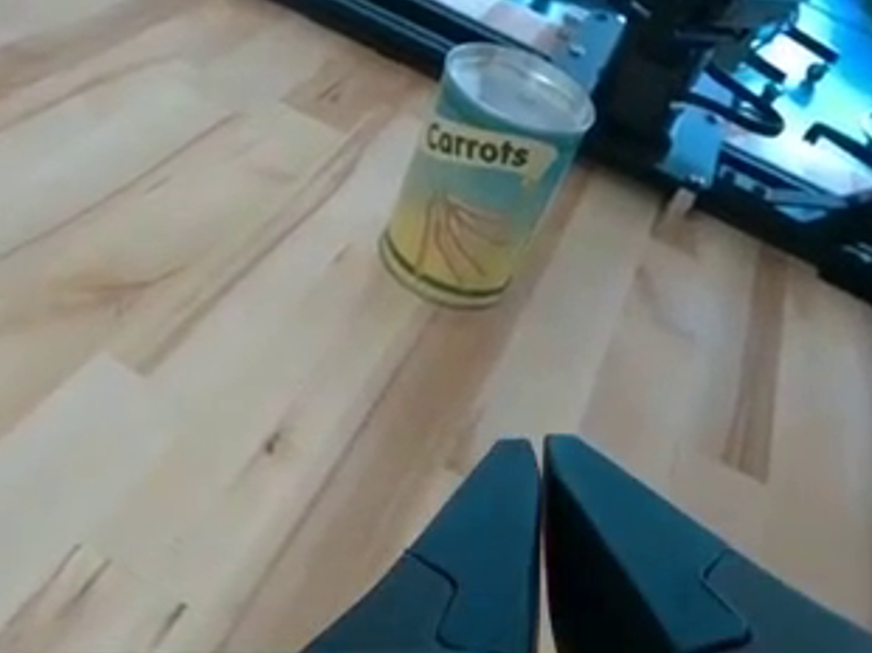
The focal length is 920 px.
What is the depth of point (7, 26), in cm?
46.6
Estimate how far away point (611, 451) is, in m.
0.385
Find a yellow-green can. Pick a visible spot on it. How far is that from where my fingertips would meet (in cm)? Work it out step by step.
Where the fingertips would meet: at (538, 479), depth ≈ 11.0 cm
Yellow-green can: at (510, 125), depth ≈ 36.7 cm
Ahead = object depth - fingertip depth = 36.7 - 11.0 = 25.7 cm
Right of the fingertips ≈ 1.3 cm
Down from the fingertips ≈ -9.7 cm
Distance = sqrt(ahead^2 + right^2 + down^2) = sqrt(25.7^2 + 1.3^2 + (-9.7)^2) = 27.5 cm
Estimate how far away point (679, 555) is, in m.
0.074
